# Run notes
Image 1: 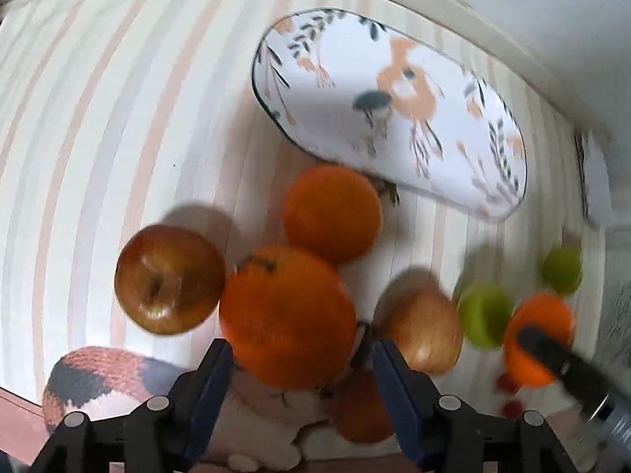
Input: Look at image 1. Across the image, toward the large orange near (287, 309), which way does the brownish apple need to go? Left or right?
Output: right
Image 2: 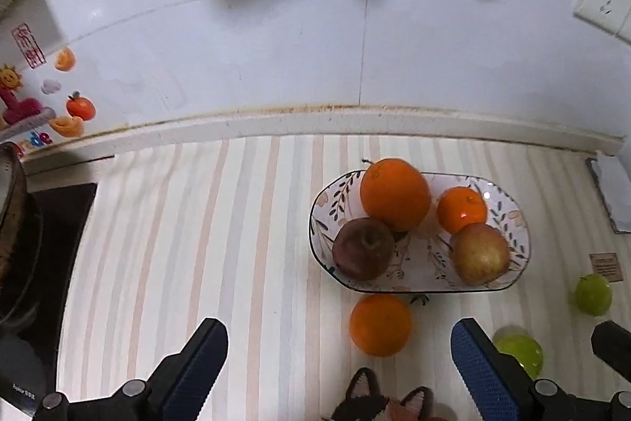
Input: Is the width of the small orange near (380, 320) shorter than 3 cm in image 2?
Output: no
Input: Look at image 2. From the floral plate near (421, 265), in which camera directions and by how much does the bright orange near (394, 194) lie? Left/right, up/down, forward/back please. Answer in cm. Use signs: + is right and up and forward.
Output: [-3.7, 7.7, -3.5]
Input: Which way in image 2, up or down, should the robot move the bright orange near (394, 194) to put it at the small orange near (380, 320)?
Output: down
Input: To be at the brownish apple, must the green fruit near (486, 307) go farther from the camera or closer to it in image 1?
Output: closer
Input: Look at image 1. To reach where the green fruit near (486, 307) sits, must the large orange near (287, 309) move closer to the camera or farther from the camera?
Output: farther
